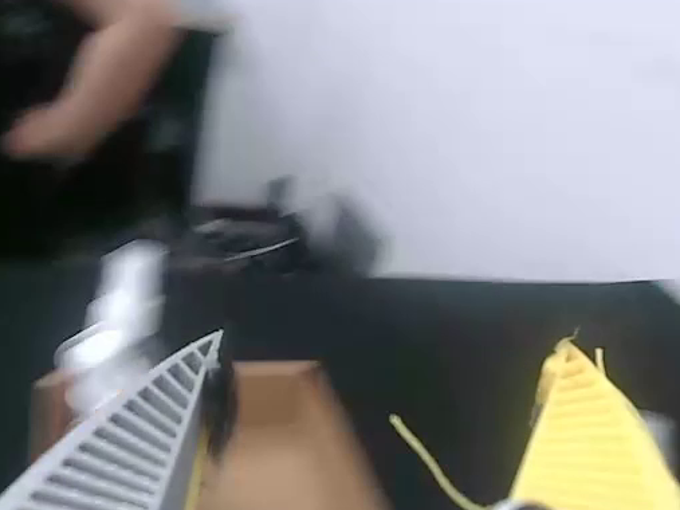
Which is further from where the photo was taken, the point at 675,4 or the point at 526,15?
the point at 526,15

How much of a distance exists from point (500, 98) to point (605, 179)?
0.924ft

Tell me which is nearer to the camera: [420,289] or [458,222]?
[420,289]

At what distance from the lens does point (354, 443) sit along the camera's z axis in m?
0.43

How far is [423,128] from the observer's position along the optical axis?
4.429ft

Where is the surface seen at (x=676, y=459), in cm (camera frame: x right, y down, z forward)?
(26.7, 16.2, 51.5)

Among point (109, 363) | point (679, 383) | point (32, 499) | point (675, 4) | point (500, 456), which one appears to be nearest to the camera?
point (32, 499)

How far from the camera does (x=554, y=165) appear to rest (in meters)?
1.02

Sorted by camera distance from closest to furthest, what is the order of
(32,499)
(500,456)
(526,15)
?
(32,499) → (500,456) → (526,15)

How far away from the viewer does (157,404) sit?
0.10 metres

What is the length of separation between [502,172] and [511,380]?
658mm

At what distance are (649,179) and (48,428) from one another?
815 millimetres

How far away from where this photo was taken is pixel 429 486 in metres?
0.42

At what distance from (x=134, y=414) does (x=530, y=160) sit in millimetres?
1053

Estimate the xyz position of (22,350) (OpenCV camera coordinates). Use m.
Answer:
(-0.227, 0.069, 0.426)

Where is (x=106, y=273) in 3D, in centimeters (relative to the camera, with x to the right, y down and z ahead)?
(-20.6, 1.6, 52.7)

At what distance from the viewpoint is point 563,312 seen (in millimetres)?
670

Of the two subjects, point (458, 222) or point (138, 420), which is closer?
point (138, 420)

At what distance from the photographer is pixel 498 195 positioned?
1141mm

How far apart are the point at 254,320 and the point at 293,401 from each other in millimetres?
132

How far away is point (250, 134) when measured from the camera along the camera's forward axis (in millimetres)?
1942

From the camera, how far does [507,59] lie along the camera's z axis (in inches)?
44.11

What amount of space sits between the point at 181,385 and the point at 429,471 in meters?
0.35
